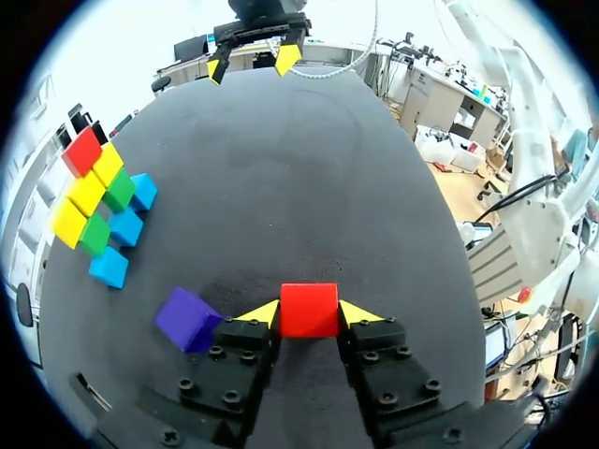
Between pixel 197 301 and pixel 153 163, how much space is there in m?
0.239

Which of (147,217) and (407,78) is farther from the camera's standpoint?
(407,78)

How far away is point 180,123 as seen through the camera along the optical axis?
268 mm

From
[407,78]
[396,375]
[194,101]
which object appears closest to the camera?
[396,375]

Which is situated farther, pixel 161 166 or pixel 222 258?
pixel 161 166

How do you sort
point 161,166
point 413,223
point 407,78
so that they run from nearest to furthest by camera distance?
point 413,223, point 161,166, point 407,78

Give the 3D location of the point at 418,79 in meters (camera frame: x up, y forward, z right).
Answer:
(1.370, 1.205, 1.013)

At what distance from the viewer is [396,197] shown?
0.183 m

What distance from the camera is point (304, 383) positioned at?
3.82 inches

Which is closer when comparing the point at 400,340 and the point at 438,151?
the point at 400,340

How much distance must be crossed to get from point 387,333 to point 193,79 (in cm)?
368.5

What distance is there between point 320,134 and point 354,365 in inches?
9.79

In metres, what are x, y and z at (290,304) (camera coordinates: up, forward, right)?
(-0.040, 0.098, -0.009)

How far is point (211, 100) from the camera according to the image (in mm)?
319

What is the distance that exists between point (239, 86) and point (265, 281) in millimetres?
463

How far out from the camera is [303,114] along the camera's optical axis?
10.55 inches

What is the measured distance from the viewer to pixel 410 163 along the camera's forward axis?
8.53 inches

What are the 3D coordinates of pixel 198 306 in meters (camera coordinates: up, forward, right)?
(-0.044, 0.094, -0.063)

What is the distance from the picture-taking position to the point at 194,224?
0.157m

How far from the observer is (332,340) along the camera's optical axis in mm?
114

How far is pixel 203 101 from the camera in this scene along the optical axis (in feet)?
1.055

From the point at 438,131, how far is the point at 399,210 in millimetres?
1941
